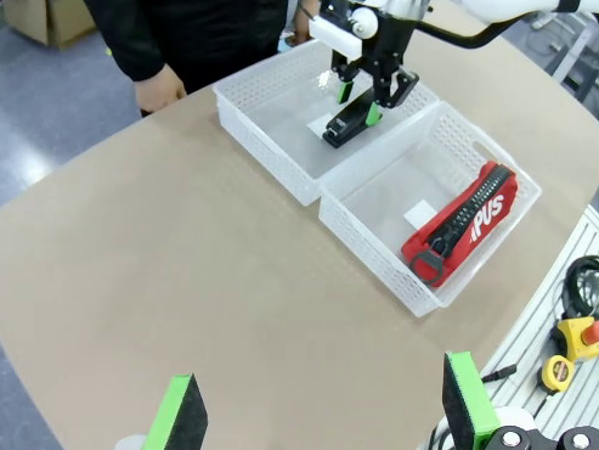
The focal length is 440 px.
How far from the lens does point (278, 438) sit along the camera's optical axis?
17.61 inches

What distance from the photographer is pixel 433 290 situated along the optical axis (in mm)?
559

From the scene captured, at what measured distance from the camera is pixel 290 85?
71.1cm

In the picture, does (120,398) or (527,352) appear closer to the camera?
(120,398)

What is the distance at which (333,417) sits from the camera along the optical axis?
0.47 metres

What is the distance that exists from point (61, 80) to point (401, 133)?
1.92 meters

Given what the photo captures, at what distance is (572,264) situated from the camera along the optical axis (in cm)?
79.4

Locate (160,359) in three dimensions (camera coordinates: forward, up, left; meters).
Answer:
(0.471, -0.152, 0.158)

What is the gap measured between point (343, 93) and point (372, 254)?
0.28 meters

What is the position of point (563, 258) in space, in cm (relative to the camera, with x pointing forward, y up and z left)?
(81.3, -6.3, -55.5)

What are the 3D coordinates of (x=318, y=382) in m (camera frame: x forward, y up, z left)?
(0.488, -0.181, -0.023)

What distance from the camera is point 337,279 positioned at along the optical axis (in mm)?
560

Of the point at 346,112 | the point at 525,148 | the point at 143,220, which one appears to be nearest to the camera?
the point at 143,220

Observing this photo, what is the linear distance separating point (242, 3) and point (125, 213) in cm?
43.7

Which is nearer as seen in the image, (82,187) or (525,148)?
(82,187)

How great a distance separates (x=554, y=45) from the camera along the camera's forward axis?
2.77 m

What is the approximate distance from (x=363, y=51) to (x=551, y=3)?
0.26 meters

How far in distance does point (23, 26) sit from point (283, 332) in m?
2.41

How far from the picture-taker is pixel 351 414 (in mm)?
474

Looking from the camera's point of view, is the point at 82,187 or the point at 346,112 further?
the point at 346,112

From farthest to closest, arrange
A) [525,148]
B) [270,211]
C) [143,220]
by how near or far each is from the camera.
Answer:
[525,148]
[270,211]
[143,220]

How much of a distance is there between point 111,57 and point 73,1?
371mm

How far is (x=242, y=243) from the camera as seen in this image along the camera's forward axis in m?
0.56
